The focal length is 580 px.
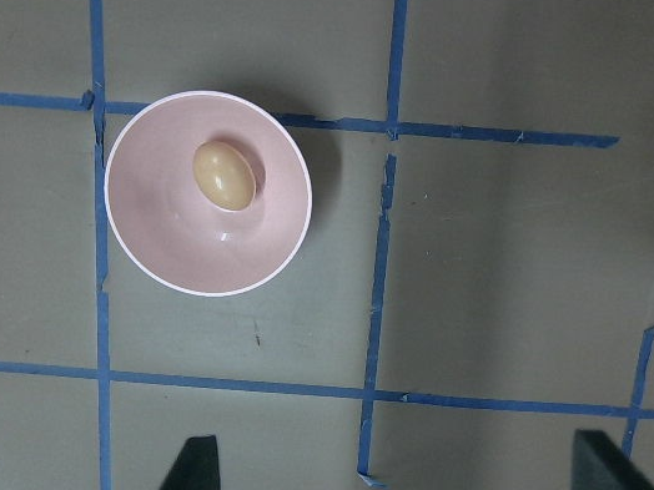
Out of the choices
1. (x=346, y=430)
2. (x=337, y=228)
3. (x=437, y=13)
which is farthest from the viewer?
(x=346, y=430)

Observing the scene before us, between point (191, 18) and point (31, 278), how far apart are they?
0.27 meters

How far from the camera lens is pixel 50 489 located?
565 mm

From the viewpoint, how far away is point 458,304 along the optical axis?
1.640 feet

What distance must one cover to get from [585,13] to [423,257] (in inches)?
9.12

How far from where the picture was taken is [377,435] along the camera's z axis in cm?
53.2

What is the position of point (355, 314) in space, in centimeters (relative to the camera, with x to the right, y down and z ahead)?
(2.5, 6.1, 50.7)

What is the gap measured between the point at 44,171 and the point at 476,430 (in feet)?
1.45

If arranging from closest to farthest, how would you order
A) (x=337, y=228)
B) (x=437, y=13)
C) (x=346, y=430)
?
(x=437, y=13) < (x=337, y=228) < (x=346, y=430)

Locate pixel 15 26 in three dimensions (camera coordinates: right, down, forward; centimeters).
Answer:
(-24.9, -17.5, 46.8)

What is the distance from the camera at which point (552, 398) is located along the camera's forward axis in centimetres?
51.5

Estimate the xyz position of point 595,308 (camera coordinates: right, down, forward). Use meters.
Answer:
(0.234, 0.055, 0.493)

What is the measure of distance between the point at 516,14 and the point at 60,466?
57.1cm

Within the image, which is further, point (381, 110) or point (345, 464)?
point (345, 464)

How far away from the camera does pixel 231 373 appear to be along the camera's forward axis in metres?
0.53

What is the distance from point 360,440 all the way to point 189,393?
16.3 centimetres

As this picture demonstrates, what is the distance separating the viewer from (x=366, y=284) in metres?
0.50

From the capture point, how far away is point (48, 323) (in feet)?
1.72

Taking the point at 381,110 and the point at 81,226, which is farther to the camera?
the point at 81,226

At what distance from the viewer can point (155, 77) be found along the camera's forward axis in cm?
47.1

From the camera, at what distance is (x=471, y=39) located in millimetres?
450

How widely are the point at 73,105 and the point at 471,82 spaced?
0.33 m
